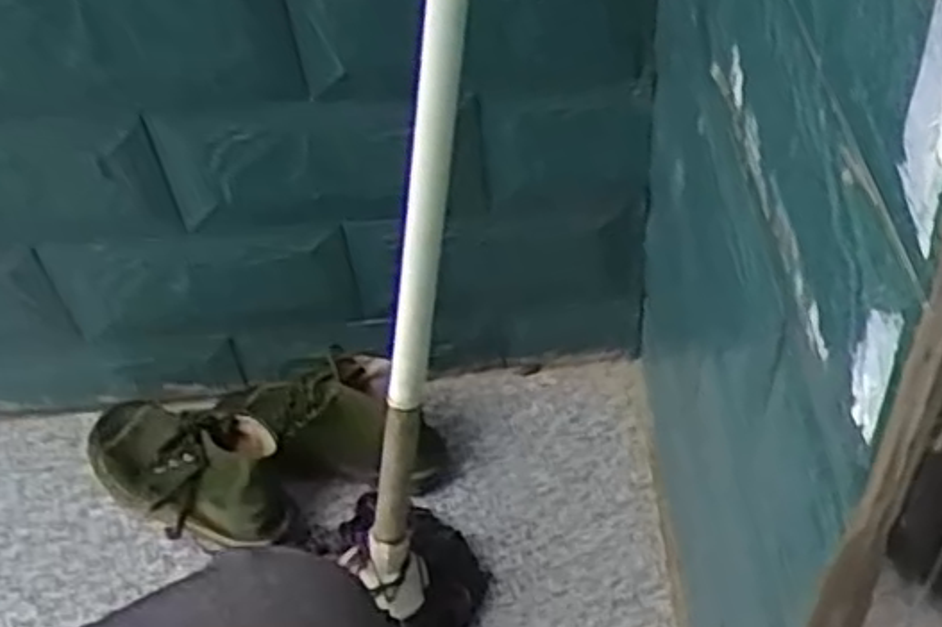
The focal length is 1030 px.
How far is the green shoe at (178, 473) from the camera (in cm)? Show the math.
Opposite edges: (89, 464), (291, 500)
Physical span across the view ≈ 20.4 cm
Span in the image = √((291 - 89)² + (500 - 464)²) = 205 px
Depth = focal length · physical span / span in the image = 1030 · 20.4 / 205 = 102.5 cm
